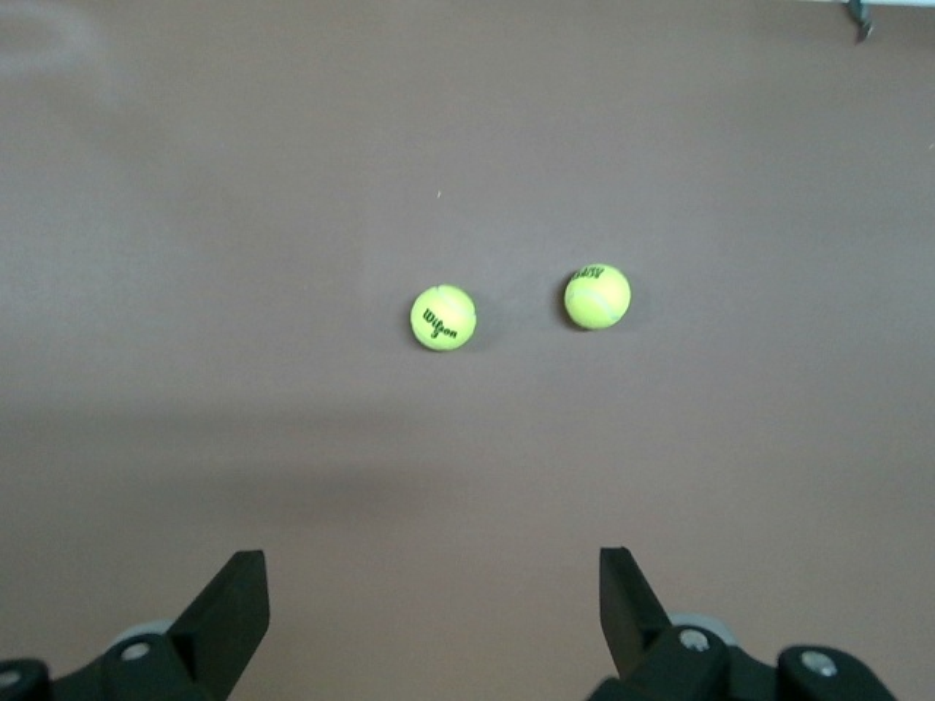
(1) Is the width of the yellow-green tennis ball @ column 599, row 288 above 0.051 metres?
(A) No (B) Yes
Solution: (B)
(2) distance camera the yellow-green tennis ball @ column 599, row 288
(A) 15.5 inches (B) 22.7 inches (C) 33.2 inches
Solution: (B)
